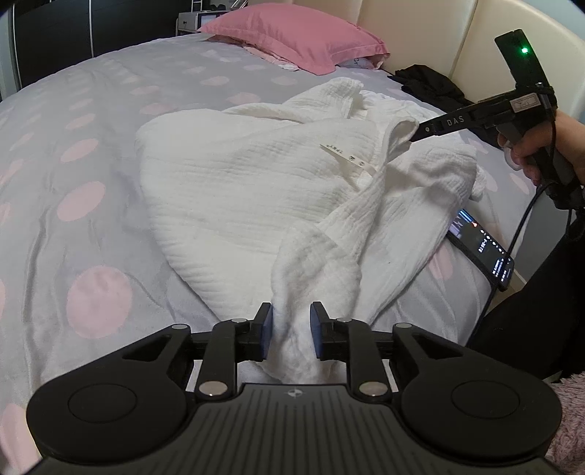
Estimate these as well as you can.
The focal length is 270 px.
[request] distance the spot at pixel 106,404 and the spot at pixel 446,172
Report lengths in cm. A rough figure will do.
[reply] 36 cm
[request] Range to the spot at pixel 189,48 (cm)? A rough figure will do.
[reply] 76 cm
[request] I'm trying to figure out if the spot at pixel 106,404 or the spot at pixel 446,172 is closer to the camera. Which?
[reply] the spot at pixel 106,404
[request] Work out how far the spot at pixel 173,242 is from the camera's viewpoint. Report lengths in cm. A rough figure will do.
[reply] 18 cm
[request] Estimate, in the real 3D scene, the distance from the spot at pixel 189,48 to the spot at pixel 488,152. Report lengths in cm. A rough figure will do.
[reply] 104 cm
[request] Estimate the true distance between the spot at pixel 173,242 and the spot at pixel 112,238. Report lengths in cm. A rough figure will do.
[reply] 9 cm
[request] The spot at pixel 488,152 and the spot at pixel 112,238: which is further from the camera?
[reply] the spot at pixel 488,152
